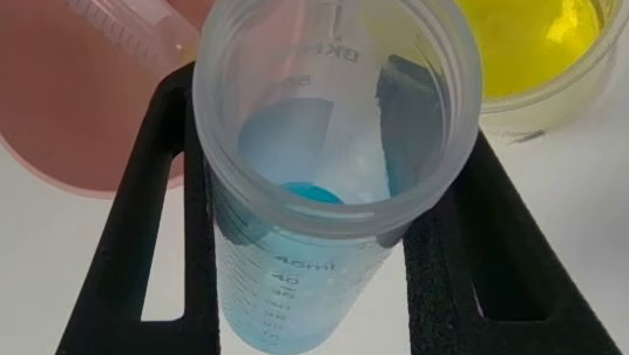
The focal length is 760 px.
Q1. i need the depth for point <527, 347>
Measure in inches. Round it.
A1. Close to 3 inches.

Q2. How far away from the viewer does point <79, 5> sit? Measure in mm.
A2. 305 millimeters, roughly.

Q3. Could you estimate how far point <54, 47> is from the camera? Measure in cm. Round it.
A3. 34 centimeters.

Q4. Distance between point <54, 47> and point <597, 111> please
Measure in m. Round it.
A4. That's roughly 0.23 meters.

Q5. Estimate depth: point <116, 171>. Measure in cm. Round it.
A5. The depth is 31 centimeters.

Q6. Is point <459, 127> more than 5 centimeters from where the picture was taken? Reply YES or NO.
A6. YES

